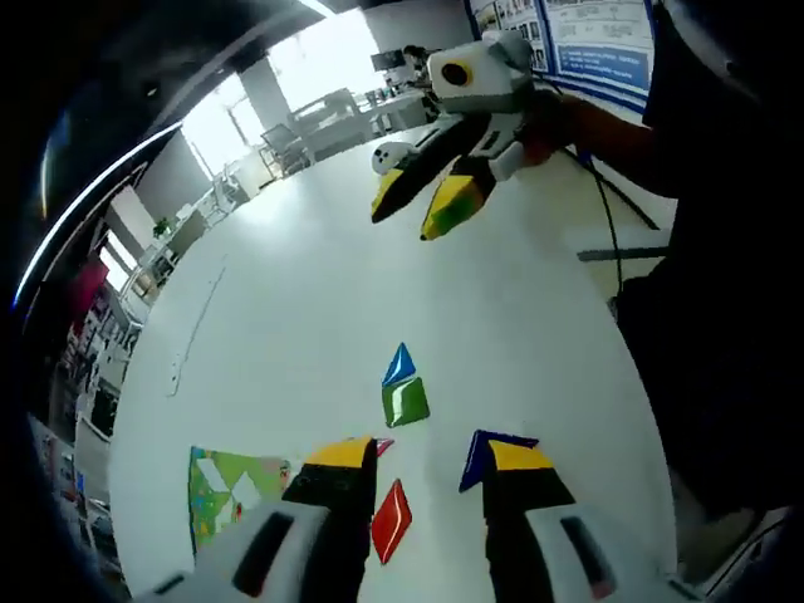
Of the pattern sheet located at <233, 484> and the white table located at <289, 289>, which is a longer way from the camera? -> the white table
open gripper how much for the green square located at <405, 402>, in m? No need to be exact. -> 0.03 meters
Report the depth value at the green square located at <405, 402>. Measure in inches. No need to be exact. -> 7 inches
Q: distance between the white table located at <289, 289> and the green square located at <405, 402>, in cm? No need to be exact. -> 23 centimeters
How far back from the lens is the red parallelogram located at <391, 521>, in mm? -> 141 millimeters
